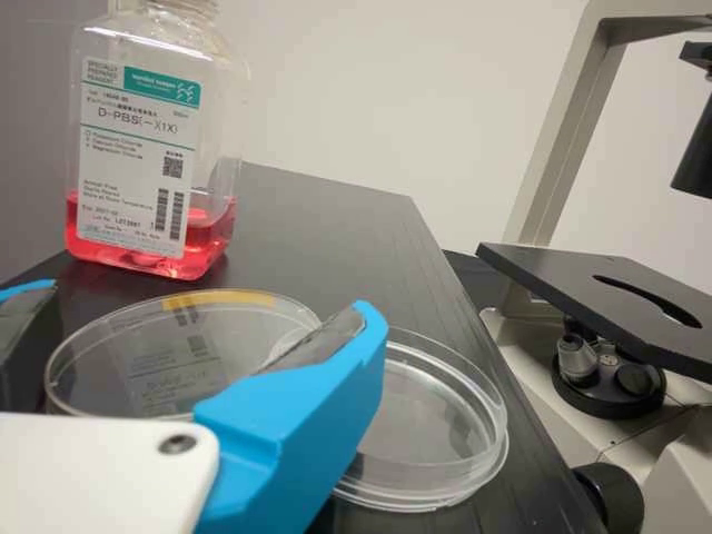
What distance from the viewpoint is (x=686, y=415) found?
344 mm

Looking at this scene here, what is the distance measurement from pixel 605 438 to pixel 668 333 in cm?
8.9

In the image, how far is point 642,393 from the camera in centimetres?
34.2

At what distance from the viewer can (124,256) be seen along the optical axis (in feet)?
0.865

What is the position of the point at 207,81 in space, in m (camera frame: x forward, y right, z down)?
(0.236, -0.072, -0.089)

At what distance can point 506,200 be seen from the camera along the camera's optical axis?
110.6 cm

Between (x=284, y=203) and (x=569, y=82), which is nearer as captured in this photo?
(x=569, y=82)

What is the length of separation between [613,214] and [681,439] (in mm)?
911

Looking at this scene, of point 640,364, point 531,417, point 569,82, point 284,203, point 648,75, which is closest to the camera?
point 531,417

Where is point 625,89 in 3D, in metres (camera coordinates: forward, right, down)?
(1.015, 0.557, -0.366)

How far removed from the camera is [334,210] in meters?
0.503

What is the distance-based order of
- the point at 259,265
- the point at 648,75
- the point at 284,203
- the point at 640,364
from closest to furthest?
1. the point at 259,265
2. the point at 640,364
3. the point at 284,203
4. the point at 648,75

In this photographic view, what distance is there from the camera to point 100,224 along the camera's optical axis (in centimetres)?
25.7

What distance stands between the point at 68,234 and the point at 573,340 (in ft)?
1.057

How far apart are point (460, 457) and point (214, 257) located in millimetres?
183

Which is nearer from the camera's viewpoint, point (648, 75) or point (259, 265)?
point (259, 265)

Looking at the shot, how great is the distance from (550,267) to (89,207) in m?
0.312

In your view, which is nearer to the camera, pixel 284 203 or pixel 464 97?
pixel 284 203

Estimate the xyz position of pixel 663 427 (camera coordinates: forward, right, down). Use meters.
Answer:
(0.336, 0.210, 0.111)

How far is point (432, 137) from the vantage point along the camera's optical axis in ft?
3.478

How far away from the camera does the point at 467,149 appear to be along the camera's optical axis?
1.069 m

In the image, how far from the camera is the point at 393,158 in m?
1.075

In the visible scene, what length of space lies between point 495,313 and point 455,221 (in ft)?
2.322
